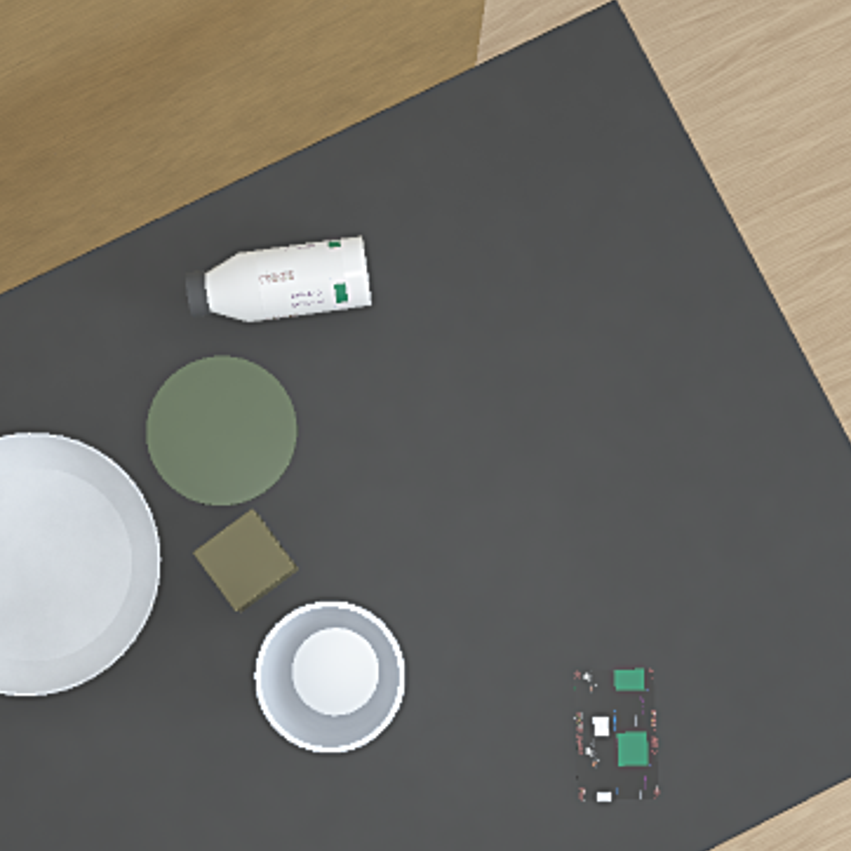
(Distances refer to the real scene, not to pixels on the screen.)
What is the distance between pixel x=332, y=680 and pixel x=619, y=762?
20.0 cm
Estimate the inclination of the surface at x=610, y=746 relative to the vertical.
90 deg
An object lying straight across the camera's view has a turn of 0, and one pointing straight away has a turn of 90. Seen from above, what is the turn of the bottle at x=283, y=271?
8 deg
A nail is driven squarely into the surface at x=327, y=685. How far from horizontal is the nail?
90 deg
